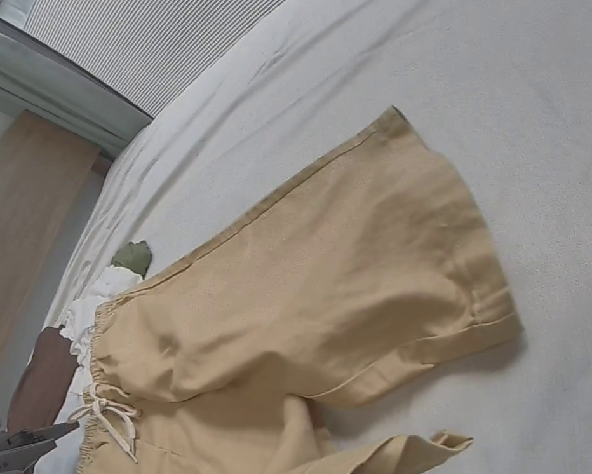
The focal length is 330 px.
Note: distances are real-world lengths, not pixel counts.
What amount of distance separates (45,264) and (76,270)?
0.823 ft

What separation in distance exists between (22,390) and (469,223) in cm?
77.6

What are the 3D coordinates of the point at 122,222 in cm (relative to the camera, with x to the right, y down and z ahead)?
(-42.9, -5.2, 76.0)

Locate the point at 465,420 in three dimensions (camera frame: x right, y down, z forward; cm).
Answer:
(9.7, 8.9, 15.9)

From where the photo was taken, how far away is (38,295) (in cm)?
86.8

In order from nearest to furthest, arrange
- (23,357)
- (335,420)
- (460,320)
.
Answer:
(460,320) → (335,420) → (23,357)

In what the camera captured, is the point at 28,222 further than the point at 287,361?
Yes

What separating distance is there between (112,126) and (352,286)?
4.426 ft

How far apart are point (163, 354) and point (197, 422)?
7.8cm

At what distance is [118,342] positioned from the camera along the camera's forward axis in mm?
334

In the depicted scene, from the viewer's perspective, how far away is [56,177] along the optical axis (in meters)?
1.06

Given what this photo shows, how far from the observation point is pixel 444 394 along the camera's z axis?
0.571 feet

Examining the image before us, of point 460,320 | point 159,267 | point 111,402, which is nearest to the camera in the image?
point 460,320

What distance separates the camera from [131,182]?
0.90m

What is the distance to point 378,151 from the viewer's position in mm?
308

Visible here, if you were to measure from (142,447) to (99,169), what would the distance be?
1.35 m

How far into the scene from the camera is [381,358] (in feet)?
0.60

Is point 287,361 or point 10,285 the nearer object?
point 287,361

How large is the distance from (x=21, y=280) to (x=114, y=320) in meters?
0.78

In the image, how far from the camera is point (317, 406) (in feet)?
0.70

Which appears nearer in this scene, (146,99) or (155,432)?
(155,432)

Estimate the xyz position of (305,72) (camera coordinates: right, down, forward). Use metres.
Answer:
(0.027, -0.251, 0.511)

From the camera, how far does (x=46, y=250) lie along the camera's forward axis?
920 mm
